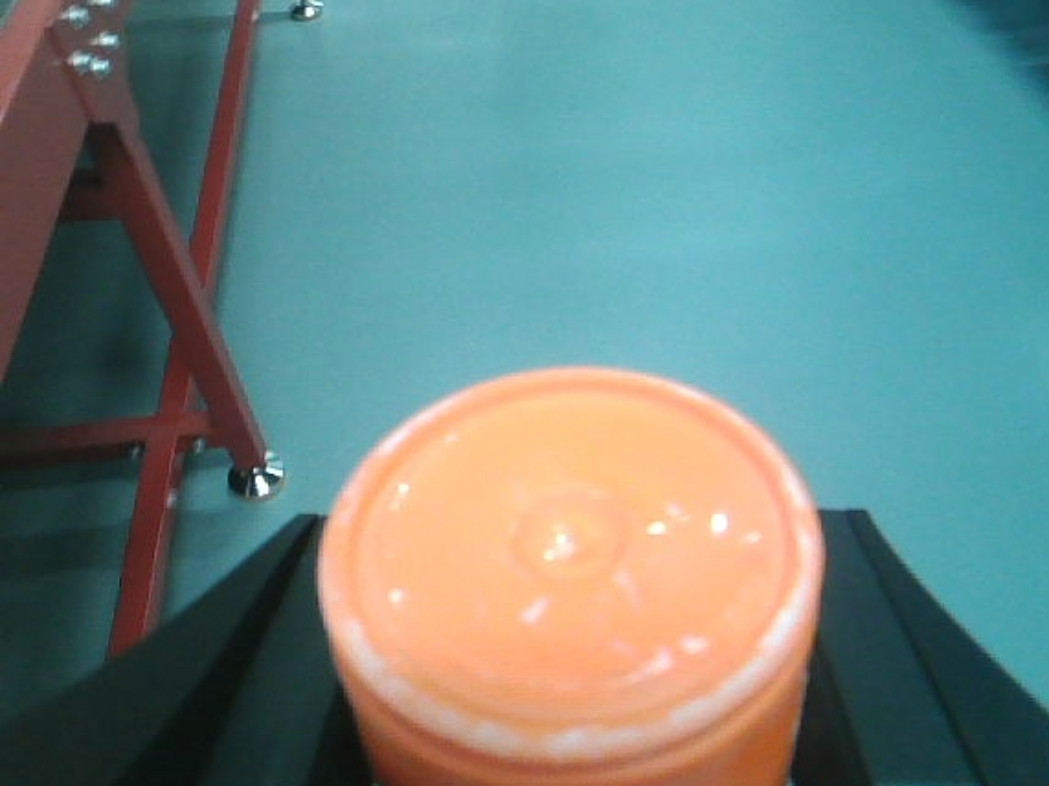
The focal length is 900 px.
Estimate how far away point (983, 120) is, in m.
1.958
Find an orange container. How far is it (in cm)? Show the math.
Pixel: (568, 575)
Endpoints: (318, 580), (822, 580)
Apparent size = 822 - 318 = 504 px
Actual size ≈ 5.2 cm
Distance = focal length · actual size / apparent size = 900 · 5.2 / 504 = 9.3 cm
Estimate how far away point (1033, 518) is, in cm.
133.5
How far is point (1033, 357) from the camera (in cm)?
153.7
